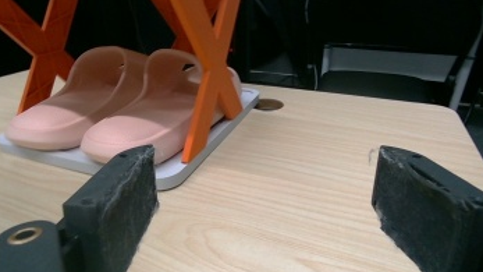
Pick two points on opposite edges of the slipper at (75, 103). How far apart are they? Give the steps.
Real size ≈ 16.6 cm
Edge pixels: (24, 145), (137, 53)
Size in the image = √((137 - 24)² + (145 - 53)²) = 146 px
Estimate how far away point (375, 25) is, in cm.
85.7
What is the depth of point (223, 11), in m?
0.30
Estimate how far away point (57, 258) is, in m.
0.05
